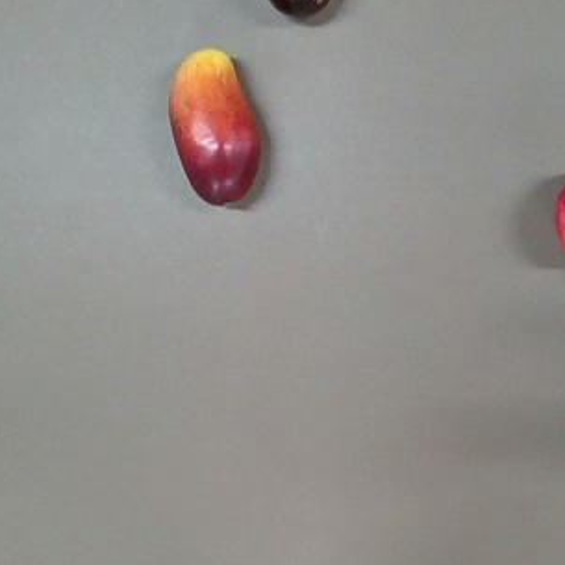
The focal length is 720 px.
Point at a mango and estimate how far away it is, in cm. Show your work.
Position in the image: (215, 126)
Edges: (190, 57), (238, 199)
Span in pixels = √((238 − 190)² + (199 − 57)²) = 150 px
Physical span ≈ 11.5 cm
Distance from the camera = focal length × physical span ÷ span in pixels = 720 × 11.5 ÷ 150 = 55.2 cm
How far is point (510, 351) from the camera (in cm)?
63.1
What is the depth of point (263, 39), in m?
0.595
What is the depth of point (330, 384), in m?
0.649
